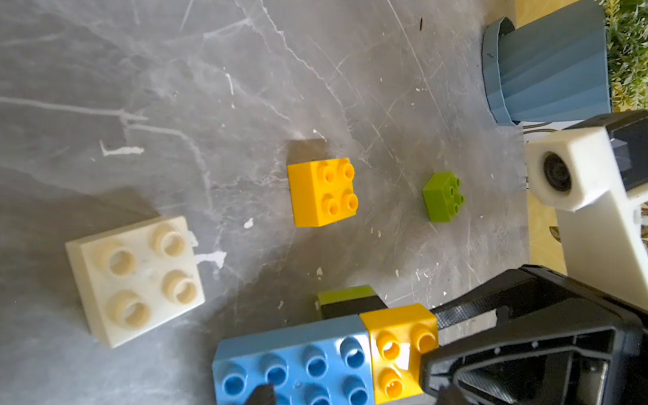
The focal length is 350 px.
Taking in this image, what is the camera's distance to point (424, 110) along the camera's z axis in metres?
0.309

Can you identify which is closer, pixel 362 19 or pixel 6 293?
pixel 6 293

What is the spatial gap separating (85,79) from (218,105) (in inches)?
1.95

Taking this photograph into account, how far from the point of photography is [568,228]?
0.492ft

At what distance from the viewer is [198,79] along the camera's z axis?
6.13 inches

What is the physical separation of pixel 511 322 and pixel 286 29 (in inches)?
7.12

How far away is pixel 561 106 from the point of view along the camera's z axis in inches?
15.77

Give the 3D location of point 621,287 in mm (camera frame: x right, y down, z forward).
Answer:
(132, 35, 145)

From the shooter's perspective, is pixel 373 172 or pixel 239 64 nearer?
pixel 239 64

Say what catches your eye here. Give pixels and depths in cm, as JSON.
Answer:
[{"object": "white brick", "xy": [135, 281], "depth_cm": 11.6}, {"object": "long blue brick", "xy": [297, 373], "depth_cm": 13.5}]

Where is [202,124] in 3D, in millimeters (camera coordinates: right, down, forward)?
(-52, -31, 156)

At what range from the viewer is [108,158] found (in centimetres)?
13.0

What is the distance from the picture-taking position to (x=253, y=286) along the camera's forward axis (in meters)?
0.172

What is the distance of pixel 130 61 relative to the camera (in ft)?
0.449

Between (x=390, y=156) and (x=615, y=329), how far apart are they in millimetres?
169

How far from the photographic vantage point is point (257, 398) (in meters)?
0.086

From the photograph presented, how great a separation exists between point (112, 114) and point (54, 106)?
0.016m
